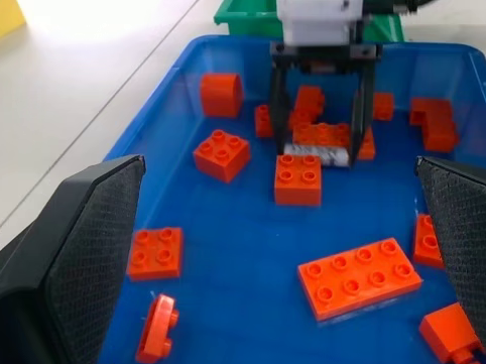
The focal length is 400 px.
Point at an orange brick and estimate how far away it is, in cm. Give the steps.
Pixel: (350, 280)
Edge pixels: (307, 294), (408, 261)
Size in pixels = sqrt((408 - 307)^2 + (294 - 261)^2) = 106 px
Actual size ≈ 5.9 cm
Distance = focal length * actual size / size in pixels = 400 * 5.9 / 106 = 22.3 cm
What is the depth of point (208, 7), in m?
0.562
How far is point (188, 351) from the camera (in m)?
0.200
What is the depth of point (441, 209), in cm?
9.0
